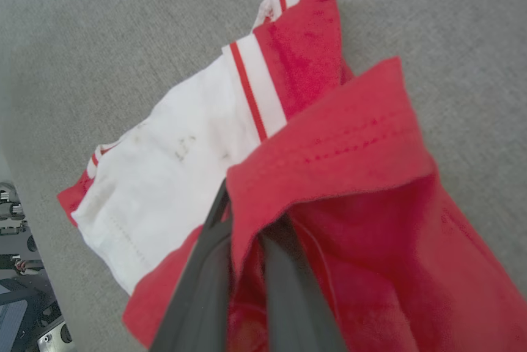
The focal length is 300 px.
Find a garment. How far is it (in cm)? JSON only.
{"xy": [151, 177], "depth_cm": 15.3}
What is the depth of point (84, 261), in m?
0.189
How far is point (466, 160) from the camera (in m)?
0.129
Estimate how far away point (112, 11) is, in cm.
20.6
